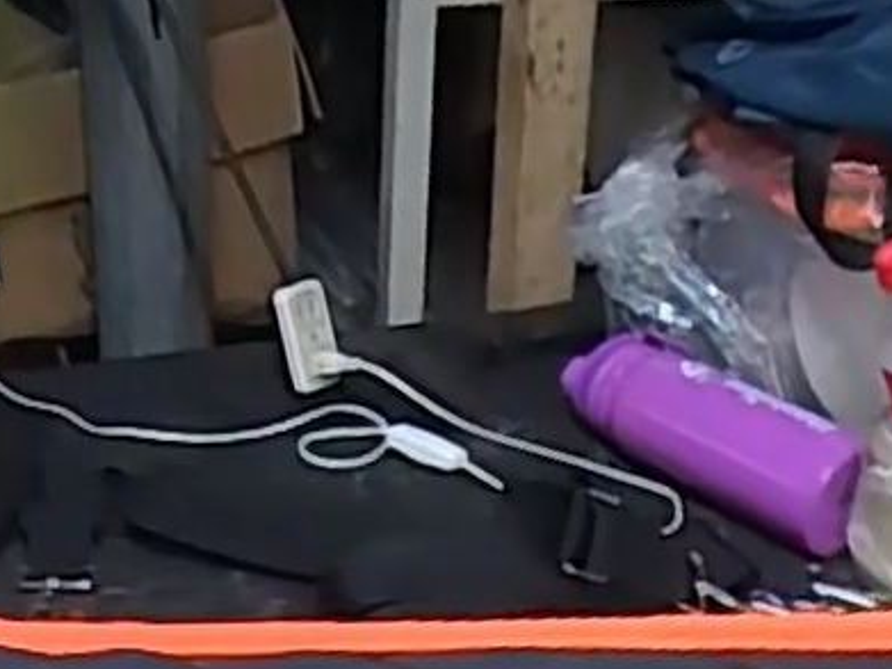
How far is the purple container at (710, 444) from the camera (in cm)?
106.0
